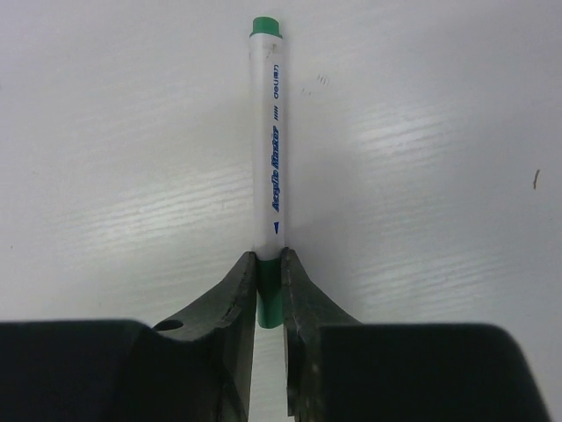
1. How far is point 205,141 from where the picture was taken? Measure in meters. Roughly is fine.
0.14 meters
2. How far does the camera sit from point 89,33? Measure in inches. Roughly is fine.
5 inches
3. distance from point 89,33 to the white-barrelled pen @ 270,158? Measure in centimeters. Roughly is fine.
9 centimeters
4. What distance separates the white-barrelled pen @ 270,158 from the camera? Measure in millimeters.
133 millimeters
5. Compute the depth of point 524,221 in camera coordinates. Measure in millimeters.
132 millimeters
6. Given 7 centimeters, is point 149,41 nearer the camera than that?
no
